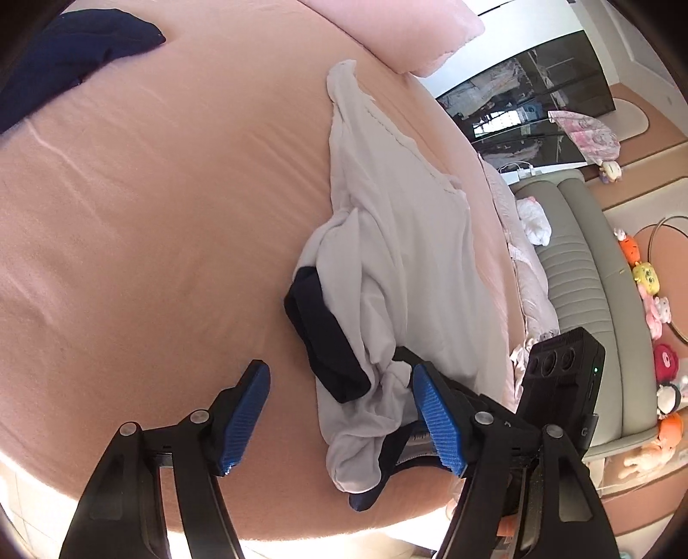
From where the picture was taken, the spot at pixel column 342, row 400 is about 13 centimetres away.
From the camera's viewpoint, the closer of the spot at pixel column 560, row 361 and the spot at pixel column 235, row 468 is the spot at pixel column 235, row 468.
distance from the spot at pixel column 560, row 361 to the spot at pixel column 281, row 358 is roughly 19 centimetres
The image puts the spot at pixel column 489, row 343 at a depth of 26 centimetres.
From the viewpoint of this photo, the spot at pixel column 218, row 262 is 12 centimetres away.
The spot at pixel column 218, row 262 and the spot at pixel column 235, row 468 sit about 10 centimetres from each other.
